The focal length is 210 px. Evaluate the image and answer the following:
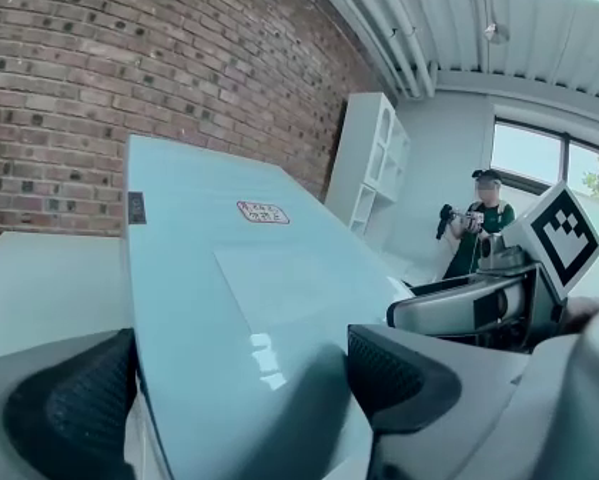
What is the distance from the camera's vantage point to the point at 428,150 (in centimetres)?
217.8

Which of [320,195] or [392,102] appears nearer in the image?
[320,195]

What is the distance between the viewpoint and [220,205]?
0.385 feet

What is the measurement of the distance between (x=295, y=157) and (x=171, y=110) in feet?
2.65

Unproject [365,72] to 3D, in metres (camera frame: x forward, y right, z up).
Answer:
(1.688, 0.689, 1.492)

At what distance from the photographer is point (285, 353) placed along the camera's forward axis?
8.1cm

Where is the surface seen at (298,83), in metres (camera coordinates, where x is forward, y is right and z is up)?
(1.122, 0.041, 0.926)

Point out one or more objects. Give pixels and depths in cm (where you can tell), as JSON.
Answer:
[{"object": "panel", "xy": [251, 282], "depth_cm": 9.7}, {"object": "person", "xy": [475, 230]}]

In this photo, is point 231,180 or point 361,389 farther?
point 231,180

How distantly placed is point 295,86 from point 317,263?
1.34 metres

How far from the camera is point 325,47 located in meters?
1.20

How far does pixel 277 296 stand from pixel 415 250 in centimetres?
240.2

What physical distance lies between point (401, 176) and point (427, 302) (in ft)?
7.76

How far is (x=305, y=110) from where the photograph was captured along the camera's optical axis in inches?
49.02

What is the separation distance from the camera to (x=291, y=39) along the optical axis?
967mm

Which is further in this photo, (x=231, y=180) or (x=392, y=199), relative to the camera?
(x=392, y=199)

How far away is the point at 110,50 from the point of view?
1.261 feet

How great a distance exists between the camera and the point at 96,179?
519 millimetres
